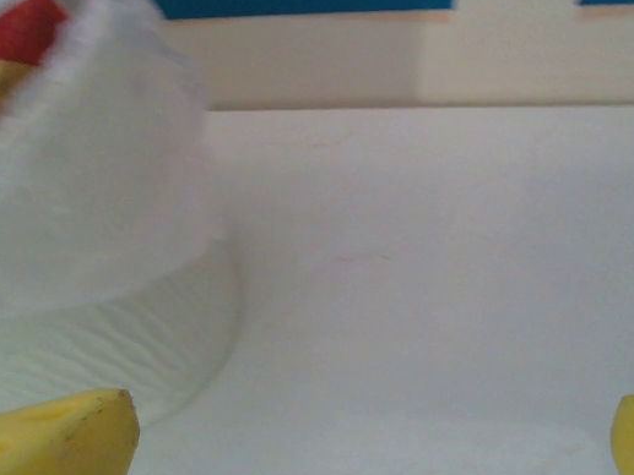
the bin at (x=99, y=317) horizontal side vs hand	left
remaining stroke from the fingertips to the bin at (x=99, y=317)	15.9 centimeters
